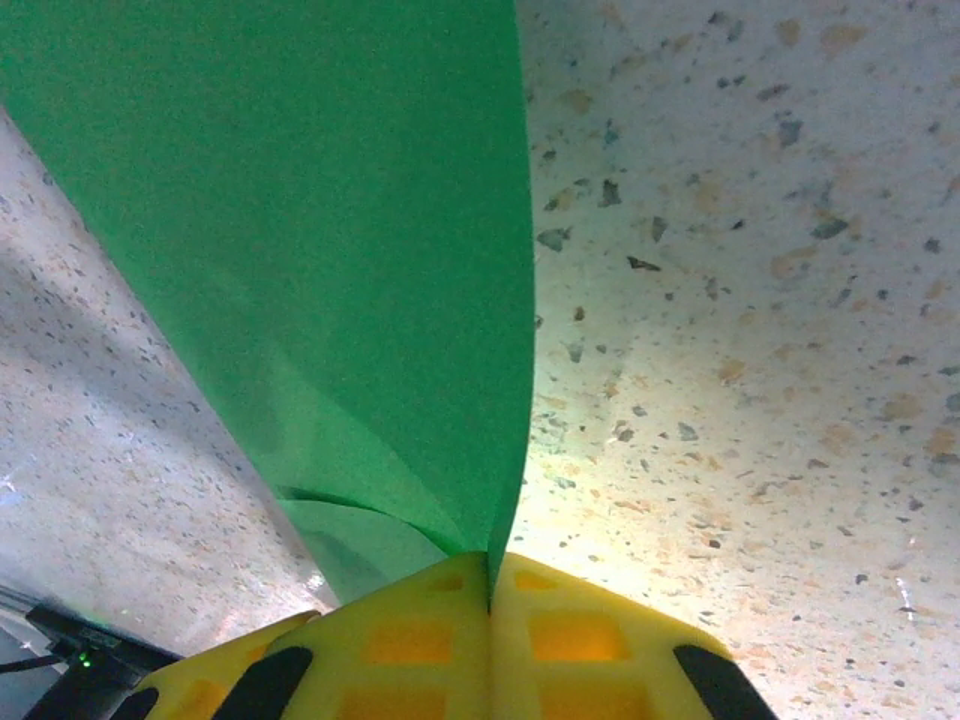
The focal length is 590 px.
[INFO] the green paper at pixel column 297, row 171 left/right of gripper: left
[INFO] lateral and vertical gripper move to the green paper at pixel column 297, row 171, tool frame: left by 2.8 centimetres, up by 6.0 centimetres
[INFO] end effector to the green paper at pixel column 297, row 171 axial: 1.9 centimetres
